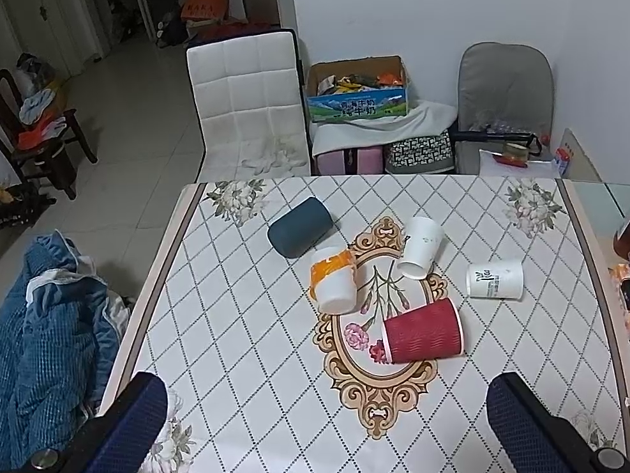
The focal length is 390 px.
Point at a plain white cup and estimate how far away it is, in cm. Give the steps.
Pixel: (421, 248)
Edge pixels: (413, 279), (430, 218)
Size in the image = √((430 - 413)² + (279 - 218)²) = 63 px
Physical size ≈ 10.9 cm
Depth = focal length × physical size / size in the image = 390 × 10.9 / 63 = 67.5 cm
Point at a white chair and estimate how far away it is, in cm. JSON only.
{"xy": [249, 107], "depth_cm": 136.5}
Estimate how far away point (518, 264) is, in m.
0.583
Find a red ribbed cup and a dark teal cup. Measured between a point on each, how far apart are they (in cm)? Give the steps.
Red ribbed cup: at (422, 332), depth ≈ 53.2 cm
Dark teal cup: at (300, 227), depth ≈ 69.3 cm
Difference across the image ≈ 24.2 cm
Depth difference = 69.3 - 53.2 = 16.1 cm
Straight-line distance = √(difference across the image² + depth difference²) = √(24.2² + 16.1²) = 29.1 cm
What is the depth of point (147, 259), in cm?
175.4
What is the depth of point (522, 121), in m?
1.329
